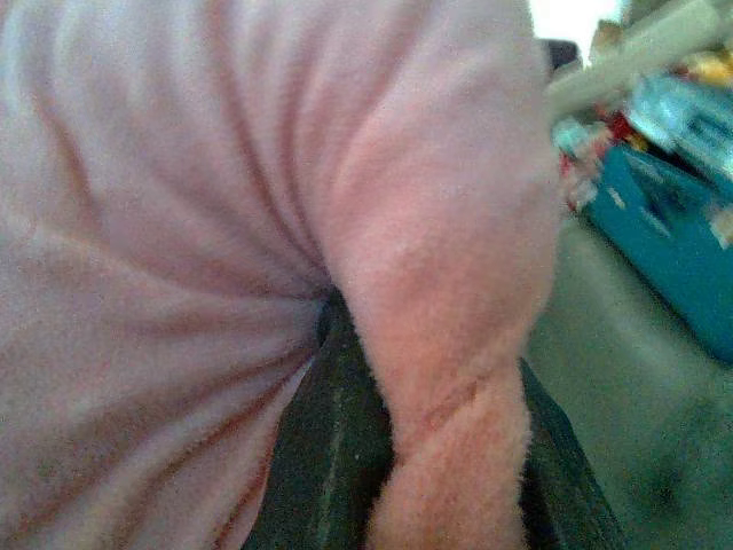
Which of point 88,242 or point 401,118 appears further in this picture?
point 88,242

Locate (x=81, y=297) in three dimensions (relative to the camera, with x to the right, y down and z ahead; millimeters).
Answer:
(-52, 5, 86)

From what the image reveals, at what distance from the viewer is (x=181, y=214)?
93 millimetres

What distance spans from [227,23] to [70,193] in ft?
0.15

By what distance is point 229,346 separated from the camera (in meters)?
0.09

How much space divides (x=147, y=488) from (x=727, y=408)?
2.120 ft

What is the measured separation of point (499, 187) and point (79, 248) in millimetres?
77

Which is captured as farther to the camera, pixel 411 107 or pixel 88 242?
pixel 88 242

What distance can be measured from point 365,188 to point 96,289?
0.182 ft

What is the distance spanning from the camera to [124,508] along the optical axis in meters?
0.08

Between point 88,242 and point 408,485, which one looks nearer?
point 408,485

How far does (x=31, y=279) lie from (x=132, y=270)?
1.7 centimetres

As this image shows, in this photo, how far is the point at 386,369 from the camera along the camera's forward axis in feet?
0.20

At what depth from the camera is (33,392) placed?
79 mm

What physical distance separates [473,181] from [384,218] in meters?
0.01

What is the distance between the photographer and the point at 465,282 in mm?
58

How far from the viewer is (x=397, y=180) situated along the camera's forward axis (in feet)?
0.22

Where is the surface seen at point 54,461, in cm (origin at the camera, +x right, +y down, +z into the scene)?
(-5.2, 3.2, 7.8)

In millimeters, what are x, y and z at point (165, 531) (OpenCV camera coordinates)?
(-35, 46, 81)

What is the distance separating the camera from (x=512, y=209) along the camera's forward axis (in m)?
0.06

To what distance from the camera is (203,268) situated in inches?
3.70
